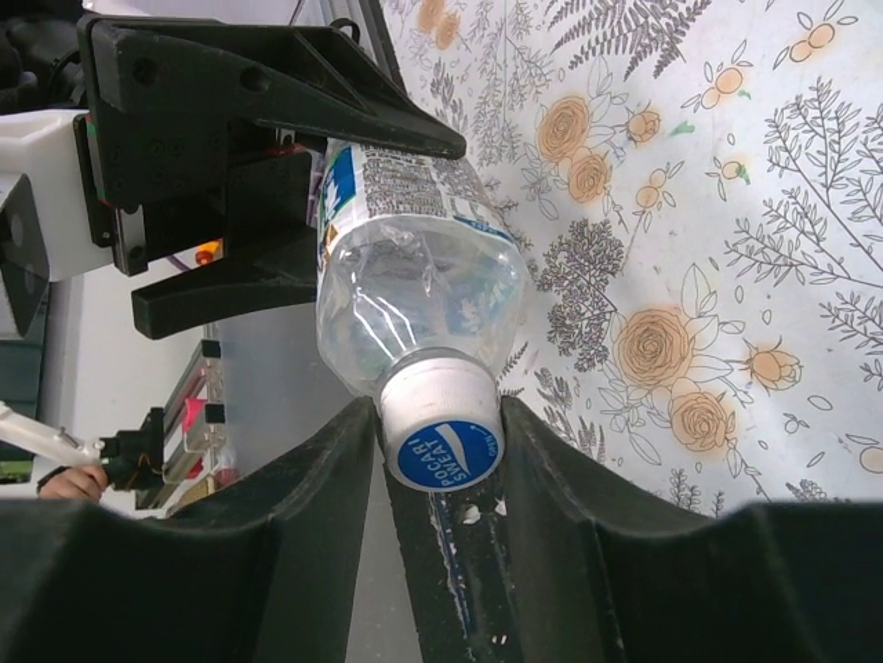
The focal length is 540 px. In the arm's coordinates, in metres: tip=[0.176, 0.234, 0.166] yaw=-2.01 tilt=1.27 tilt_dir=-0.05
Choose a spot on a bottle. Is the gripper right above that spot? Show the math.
Bottle: at (421, 268)
Spot straight below the gripper: (701, 425)
Gap right in the image ~ -0.001 m
Gap up in the image ~ 0.039 m
Image right, in the arm's axes = (cos(yaw), sin(yaw)) = (cos(-2.01), sin(-2.01)) = (-0.425, -0.905)
Image up, in the arm's axes = (-sin(yaw), cos(yaw)) = (0.905, -0.425)
Move = gap right * image right + gap up * image up = -0.001 * (-0.425, -0.905) + 0.039 * (0.905, -0.425) = (0.036, -0.016) m
New position = tip + move = (0.176, 0.234) + (0.036, -0.016) = (0.212, 0.218) m
Length of the move = sqrt(0.036**2 + (-0.016)**2) = 0.039 m
Lined up (within 0.02 m)? 0.039 >= 0.02, so no
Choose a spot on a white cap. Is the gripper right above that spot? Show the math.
White cap: at (439, 406)
Spot straight below the gripper: (701, 425)
Gap right in the image ~ 0.016 m (measured parallel to the ground, though from here the point appears left of the landing spot)
Gap up in the image ~ -0.001 m
Image right, in the arm's axes = (cos(yaw), sin(yaw)) = (cos(-2.01), sin(-2.01)) = (-0.425, -0.905)
Image up, in the arm's axes = (-sin(yaw), cos(yaw)) = (0.905, -0.425)
Move = gap right * image right + gap up * image up = 0.016 * (-0.425, -0.905) + (-0.001) * (0.905, -0.425) = (-0.008, -0.014) m
New position = tip + move = (0.176, 0.234) + (-0.008, -0.014) = (0.168, 0.220) m
Length of the move = sqrt((-0.008)**2 + (-0.014)**2) = 0.016 m
Lined up (within 0.02 m)? 0.016 < 0.02, so yes
